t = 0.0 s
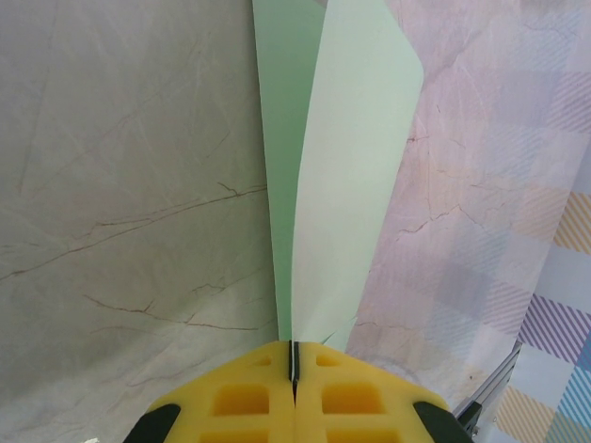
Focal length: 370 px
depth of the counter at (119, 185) approx. 81 mm
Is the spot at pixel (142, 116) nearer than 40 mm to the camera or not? no
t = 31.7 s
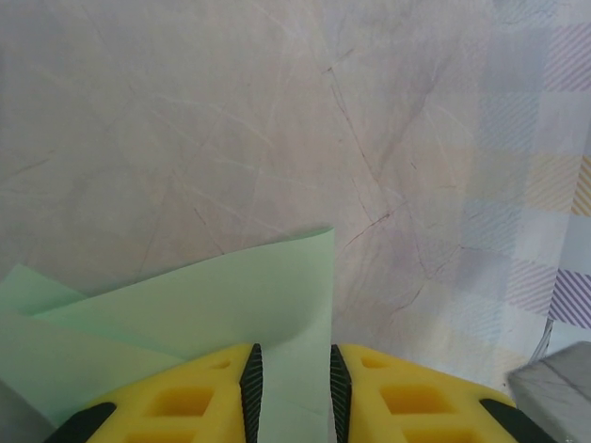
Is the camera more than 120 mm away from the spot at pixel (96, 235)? no
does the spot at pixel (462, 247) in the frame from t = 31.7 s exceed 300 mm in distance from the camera no
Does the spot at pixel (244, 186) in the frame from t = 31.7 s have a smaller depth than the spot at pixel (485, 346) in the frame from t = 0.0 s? yes
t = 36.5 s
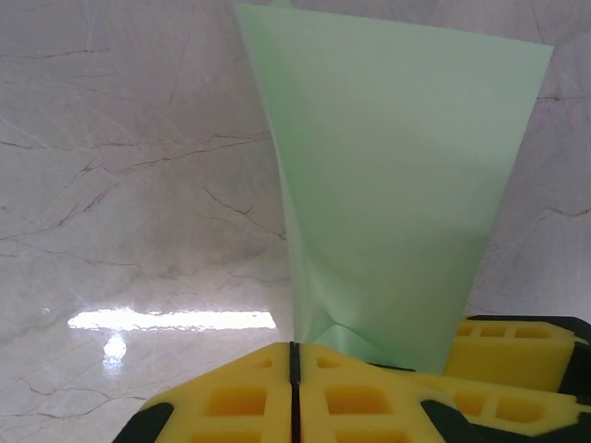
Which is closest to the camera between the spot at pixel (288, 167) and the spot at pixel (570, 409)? the spot at pixel (570, 409)
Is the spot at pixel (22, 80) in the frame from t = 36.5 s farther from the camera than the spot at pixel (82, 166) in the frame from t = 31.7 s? yes
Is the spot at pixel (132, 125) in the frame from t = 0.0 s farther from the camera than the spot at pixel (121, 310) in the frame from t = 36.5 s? no
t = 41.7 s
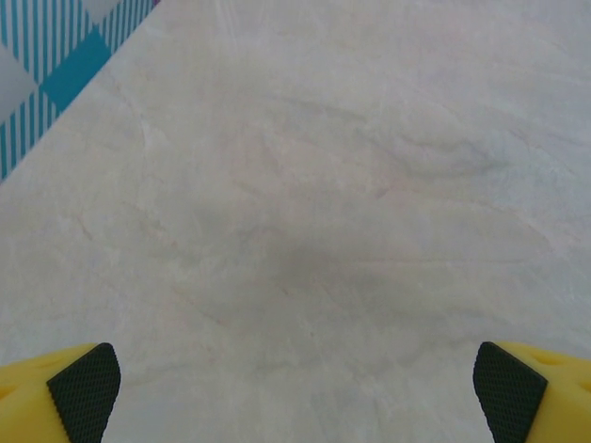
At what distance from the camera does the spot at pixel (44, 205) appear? approx. 251 mm
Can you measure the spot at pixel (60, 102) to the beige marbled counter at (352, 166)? approx. 291 mm
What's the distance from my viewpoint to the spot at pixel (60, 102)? approx. 347 mm
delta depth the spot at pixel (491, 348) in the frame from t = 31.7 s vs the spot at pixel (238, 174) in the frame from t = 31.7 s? approx. 225 mm
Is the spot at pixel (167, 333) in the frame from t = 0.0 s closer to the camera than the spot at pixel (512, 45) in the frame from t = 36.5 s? yes
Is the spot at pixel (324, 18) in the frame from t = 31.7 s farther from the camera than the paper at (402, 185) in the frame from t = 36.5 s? no
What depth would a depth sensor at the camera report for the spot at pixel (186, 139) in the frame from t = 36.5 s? approx. 114 mm
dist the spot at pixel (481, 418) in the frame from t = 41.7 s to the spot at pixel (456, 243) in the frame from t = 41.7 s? approx. 93 mm
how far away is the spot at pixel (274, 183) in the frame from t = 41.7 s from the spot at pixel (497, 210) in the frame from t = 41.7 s approx. 141 mm
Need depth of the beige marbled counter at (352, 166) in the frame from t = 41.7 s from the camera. approx. 248 mm
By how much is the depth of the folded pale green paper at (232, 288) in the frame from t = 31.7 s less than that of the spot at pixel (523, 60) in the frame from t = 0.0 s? 147 mm
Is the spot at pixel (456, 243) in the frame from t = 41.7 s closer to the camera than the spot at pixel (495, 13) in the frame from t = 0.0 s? no
